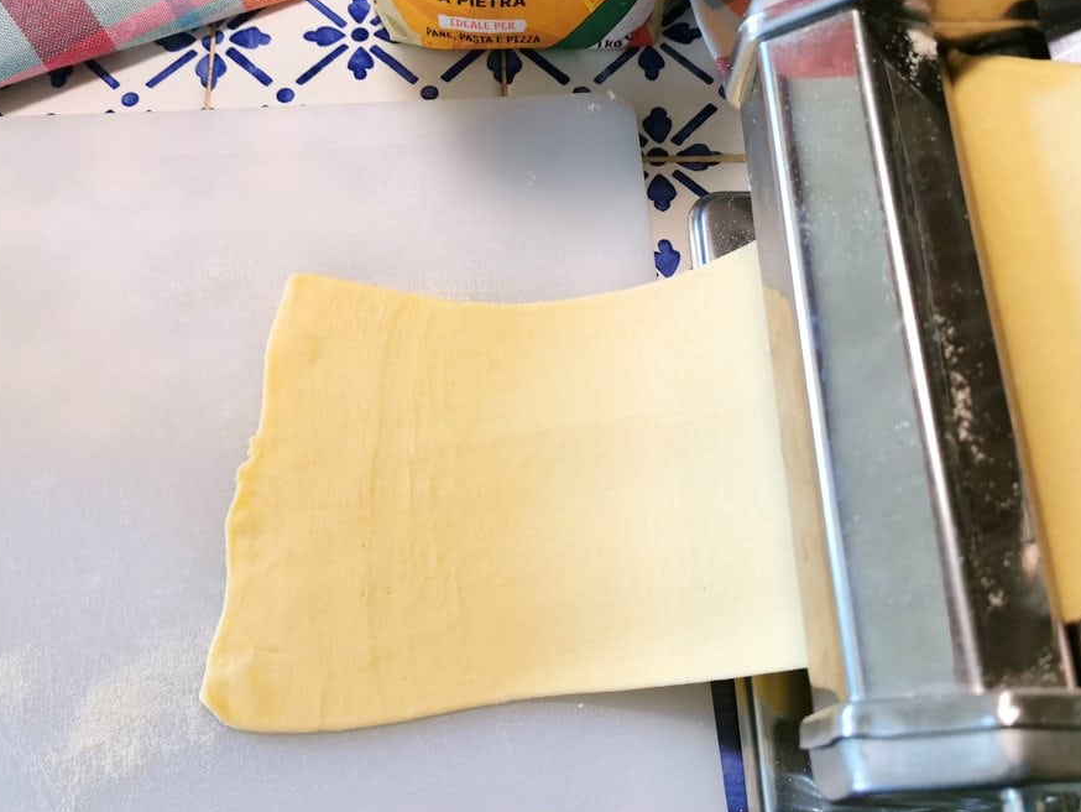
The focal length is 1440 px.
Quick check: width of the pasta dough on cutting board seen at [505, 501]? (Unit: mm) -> 110 mm.
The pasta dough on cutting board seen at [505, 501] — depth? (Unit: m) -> 0.398 m.
